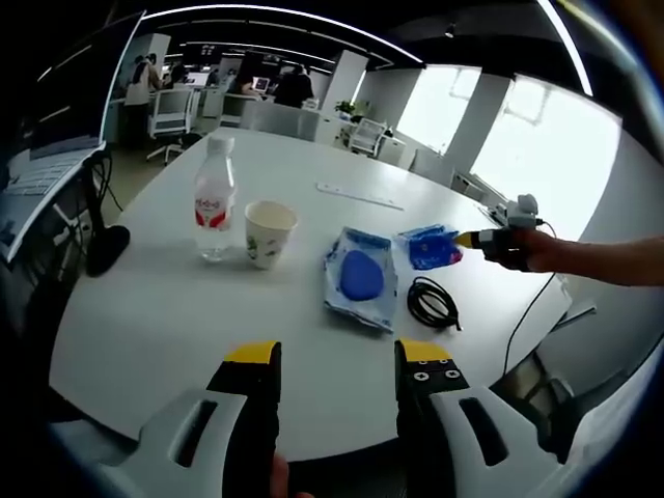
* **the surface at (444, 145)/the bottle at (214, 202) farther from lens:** The surface at (444, 145)
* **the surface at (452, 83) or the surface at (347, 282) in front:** The surface at (347, 282)
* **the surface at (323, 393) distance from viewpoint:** 20 centimeters
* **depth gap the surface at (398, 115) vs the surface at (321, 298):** 362 centimeters
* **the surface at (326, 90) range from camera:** 468 centimeters
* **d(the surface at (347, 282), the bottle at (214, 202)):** 22 centimeters
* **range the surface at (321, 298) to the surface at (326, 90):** 605 centimeters
